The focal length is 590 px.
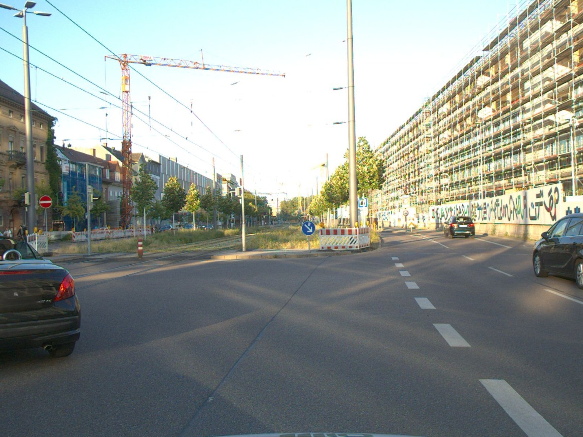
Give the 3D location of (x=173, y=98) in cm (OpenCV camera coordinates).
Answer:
(-521, -505, 2608)

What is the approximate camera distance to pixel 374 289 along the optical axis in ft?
42.1

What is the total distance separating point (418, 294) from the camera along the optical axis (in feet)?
39.1

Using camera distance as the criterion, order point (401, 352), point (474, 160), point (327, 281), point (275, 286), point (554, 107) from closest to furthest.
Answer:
point (401, 352)
point (275, 286)
point (327, 281)
point (554, 107)
point (474, 160)

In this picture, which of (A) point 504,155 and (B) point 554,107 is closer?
(B) point 554,107

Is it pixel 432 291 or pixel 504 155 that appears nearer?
pixel 432 291

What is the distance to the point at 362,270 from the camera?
57.9 ft

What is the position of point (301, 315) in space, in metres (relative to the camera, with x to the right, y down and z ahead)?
(0.16, 1.51, 9.65)

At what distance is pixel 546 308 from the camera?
9.90m

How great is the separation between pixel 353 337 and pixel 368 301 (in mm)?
3358

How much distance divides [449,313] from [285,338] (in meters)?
3.21

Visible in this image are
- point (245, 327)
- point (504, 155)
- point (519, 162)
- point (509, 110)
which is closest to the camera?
point (245, 327)

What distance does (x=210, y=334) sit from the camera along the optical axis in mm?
7990

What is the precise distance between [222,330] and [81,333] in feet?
8.28

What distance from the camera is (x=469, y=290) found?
40.8ft

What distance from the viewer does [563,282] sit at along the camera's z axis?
1382 cm

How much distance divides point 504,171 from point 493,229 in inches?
931

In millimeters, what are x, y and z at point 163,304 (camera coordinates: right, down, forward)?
(-2395, 1536, 11011)

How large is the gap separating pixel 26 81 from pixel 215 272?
19016 millimetres

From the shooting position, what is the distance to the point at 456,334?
7.81m

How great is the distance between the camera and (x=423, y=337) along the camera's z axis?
25.1 feet

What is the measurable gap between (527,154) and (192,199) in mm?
35677

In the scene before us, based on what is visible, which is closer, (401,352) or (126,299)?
(401,352)
